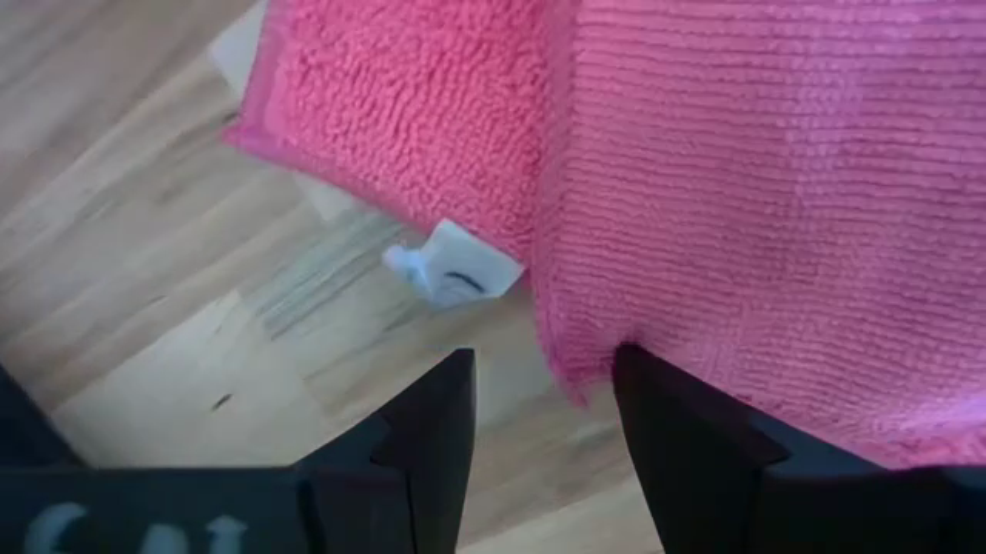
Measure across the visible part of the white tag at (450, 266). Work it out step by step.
Actual size ~ 1.8 cm
Edge pixels: (430, 301), (471, 233)
Size in the image = sqrt((471 - 430)**2 + (301 - 233)**2) = 79 px
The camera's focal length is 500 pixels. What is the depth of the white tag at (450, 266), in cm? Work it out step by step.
Distance from the camera = focal length * actual size / size in the image = 500 * 1.8 / 79 = 11.4 cm
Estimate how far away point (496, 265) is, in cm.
10.8
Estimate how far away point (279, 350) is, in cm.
12.2
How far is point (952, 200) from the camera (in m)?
0.09
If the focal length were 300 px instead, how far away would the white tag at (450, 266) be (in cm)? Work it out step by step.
Distance from the camera = focal length * actual size / size in the image = 300 * 1.8 / 79 = 6.8 cm
